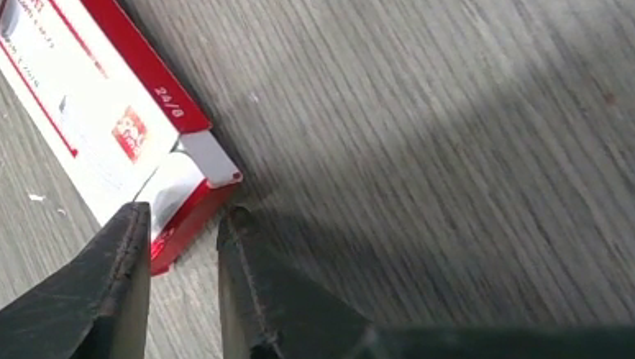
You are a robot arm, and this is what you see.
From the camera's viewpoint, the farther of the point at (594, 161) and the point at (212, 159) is the point at (212, 159).
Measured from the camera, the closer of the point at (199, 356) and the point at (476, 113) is the point at (476, 113).
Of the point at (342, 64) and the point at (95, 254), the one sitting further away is the point at (342, 64).
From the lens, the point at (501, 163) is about 0.12 m away.
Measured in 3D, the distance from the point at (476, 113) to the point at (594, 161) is 0.02 m.
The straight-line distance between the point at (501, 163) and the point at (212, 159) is 0.06 m.
